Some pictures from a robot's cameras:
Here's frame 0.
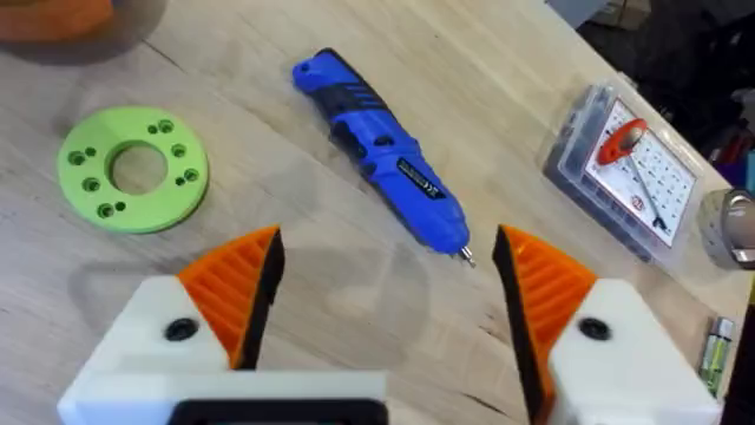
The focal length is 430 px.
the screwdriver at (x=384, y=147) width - 5.4 cm
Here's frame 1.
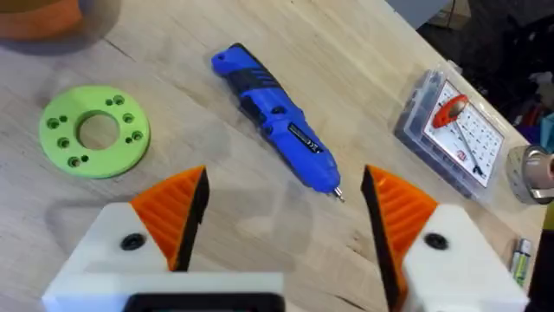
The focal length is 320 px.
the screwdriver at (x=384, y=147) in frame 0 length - 22.6 cm
